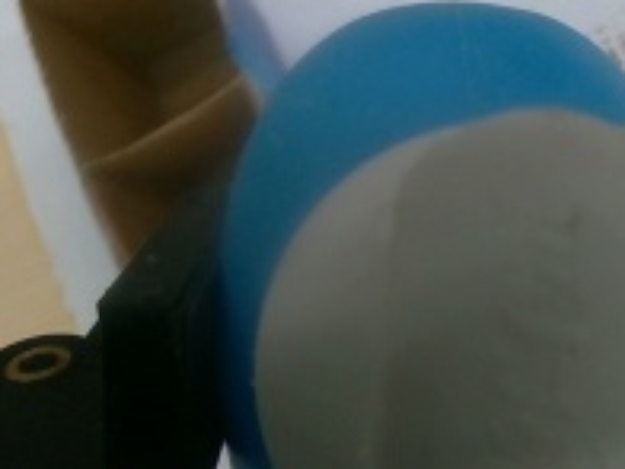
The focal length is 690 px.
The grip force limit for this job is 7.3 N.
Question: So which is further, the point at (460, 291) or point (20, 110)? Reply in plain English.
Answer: Point (20, 110) sits farther back.

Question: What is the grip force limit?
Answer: 7.3 N

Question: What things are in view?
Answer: A rounded blue and grey object, a black part with a ring-shaped hole, and an open box with a brown inside are in view.

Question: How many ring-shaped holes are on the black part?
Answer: There is one ring-shaped hole visible.

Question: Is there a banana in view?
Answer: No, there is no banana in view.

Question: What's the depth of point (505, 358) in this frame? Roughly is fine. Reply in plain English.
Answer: About 0.06 metres from the camera.

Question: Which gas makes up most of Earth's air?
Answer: Nitrogen

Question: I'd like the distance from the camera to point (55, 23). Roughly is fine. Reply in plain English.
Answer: Roughly 0.40 metres from the viewpoint.

